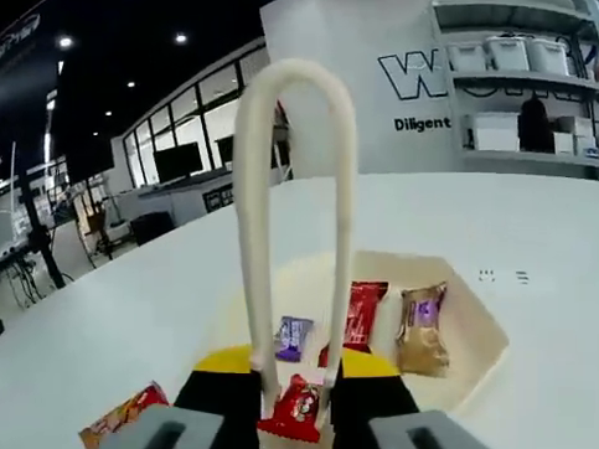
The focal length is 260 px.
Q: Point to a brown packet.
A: 423,329
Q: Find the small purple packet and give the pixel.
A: 293,339
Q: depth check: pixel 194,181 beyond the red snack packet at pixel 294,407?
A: yes
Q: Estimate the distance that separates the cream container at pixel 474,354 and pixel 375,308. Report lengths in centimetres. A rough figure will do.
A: 9
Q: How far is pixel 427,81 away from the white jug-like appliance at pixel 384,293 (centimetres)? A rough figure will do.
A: not visible
